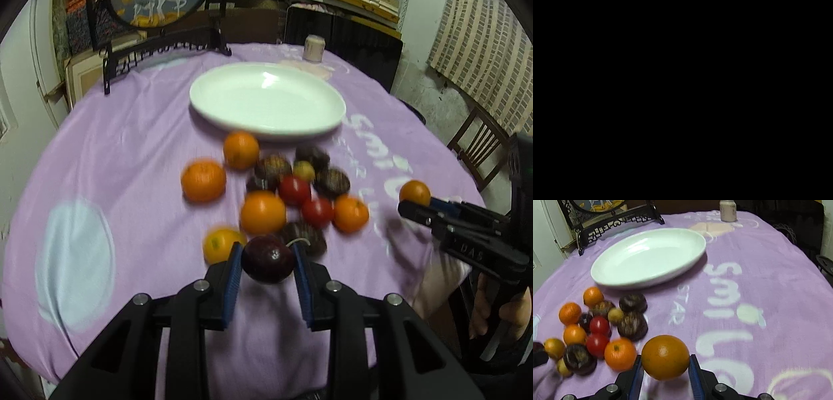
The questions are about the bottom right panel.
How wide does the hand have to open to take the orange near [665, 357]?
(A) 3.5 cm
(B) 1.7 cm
(A)
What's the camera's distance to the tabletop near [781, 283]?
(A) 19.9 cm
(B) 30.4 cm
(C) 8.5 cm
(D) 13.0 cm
(A)
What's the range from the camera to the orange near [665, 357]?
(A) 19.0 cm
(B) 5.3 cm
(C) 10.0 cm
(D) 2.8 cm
(C)
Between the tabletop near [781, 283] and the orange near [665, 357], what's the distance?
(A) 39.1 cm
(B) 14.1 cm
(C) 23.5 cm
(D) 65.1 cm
(C)
